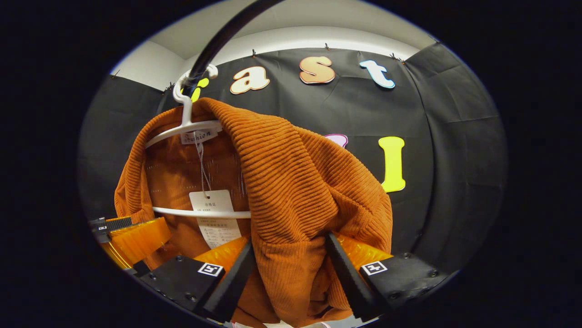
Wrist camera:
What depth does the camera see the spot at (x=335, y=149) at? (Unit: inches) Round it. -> 4 in
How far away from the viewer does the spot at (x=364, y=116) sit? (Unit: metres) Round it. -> 0.59 m
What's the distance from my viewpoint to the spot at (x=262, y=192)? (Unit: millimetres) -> 86 mm
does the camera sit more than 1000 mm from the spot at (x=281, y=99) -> no
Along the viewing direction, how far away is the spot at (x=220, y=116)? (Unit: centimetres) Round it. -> 9 cm
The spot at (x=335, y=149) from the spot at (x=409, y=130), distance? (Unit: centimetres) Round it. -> 77 cm
